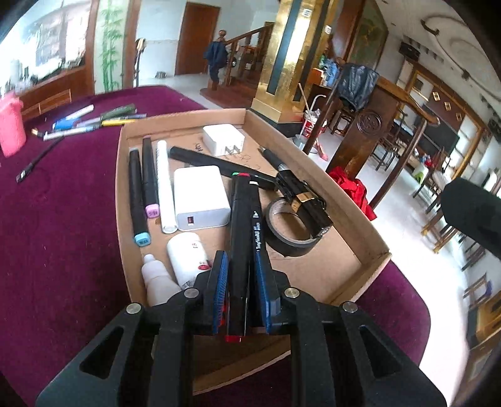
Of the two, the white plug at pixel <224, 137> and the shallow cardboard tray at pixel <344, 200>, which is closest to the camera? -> Pretty sure it's the shallow cardboard tray.
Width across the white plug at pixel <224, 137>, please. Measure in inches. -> 2.3 inches
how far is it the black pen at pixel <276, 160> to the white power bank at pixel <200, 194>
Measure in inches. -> Straight line: 5.2 inches.
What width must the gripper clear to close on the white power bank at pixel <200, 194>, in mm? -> That'd be about 46 millimeters.
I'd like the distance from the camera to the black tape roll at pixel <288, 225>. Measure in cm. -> Somewhere near 19.1 centimeters.
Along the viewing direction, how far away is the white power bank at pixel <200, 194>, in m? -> Roughly 0.166 meters.
